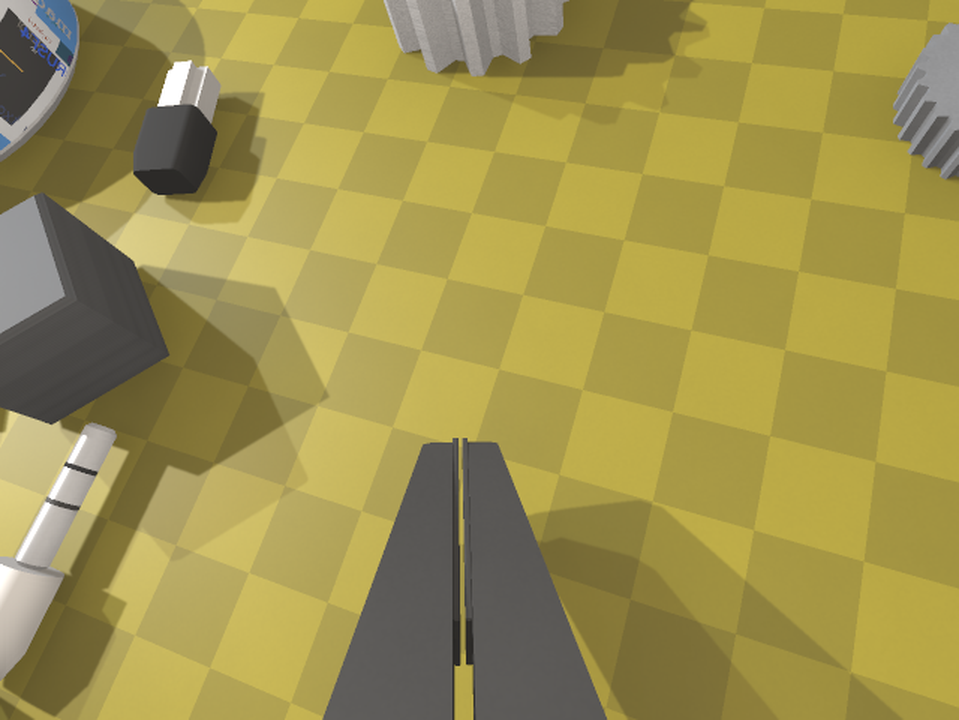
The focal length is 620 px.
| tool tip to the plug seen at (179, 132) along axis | 8.4cm. |
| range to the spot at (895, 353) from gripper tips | 8.5cm. |
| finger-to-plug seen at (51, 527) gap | 8.5cm. |
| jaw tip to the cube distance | 8.1cm. |
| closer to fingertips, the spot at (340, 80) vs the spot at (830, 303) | The spot at (830, 303). |
